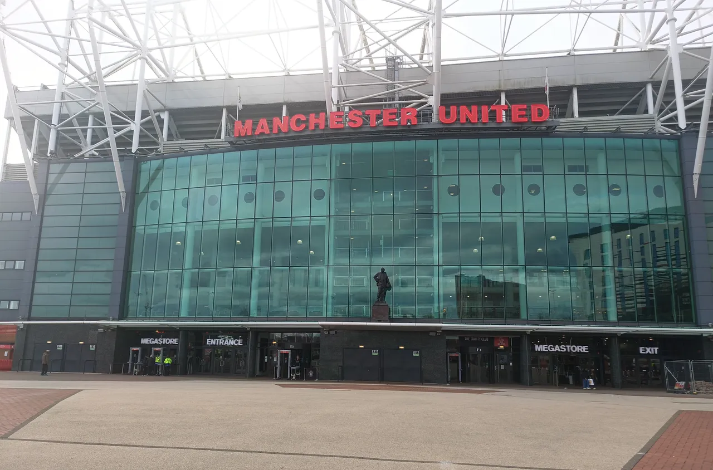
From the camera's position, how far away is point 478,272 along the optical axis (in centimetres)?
3581

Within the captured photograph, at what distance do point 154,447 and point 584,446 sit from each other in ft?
32.4

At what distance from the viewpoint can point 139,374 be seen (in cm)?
3856

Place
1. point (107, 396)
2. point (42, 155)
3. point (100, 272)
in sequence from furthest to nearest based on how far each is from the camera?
point (42, 155) > point (100, 272) > point (107, 396)

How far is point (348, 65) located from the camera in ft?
134

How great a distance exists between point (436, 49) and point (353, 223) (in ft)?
40.8

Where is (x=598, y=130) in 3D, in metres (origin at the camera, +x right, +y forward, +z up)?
(17.30, 40.00, 7.50)

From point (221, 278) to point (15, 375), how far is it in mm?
14141

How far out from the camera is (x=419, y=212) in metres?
37.2

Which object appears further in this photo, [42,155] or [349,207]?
[42,155]

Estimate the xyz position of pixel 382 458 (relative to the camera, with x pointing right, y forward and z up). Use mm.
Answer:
(561, 11859, -4727)

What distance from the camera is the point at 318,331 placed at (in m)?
38.8

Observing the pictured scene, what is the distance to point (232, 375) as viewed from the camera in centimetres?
3981

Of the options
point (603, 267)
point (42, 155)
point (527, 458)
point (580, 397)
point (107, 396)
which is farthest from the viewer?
point (42, 155)

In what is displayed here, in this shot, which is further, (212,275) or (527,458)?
(212,275)

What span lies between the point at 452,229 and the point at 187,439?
26.1m

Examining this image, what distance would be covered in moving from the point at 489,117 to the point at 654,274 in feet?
48.5

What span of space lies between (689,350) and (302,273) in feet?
84.2

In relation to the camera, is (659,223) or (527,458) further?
(659,223)

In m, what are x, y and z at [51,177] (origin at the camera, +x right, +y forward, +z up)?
(-24.25, 44.50, 4.54)

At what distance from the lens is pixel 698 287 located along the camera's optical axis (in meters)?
35.0

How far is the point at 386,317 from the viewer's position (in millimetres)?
34500

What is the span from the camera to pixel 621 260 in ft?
117
